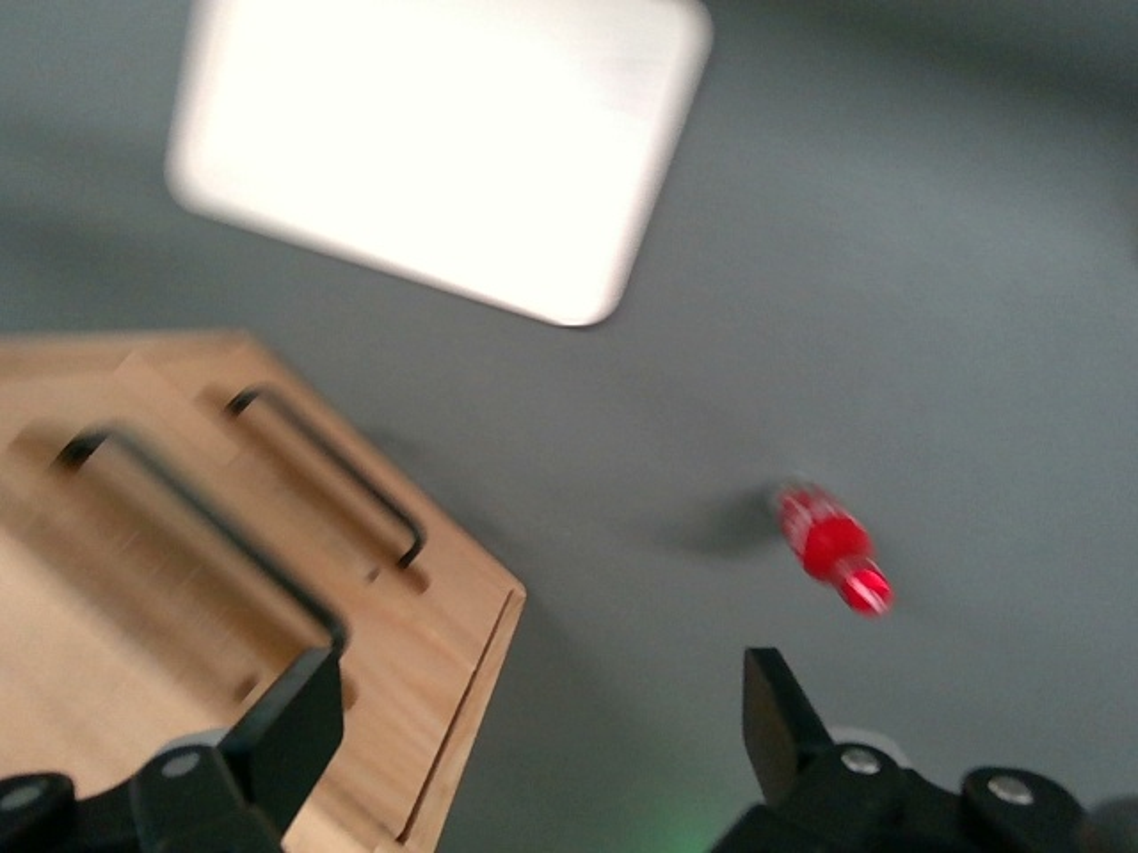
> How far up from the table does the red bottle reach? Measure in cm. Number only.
17.5
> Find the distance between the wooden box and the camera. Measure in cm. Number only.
29.6
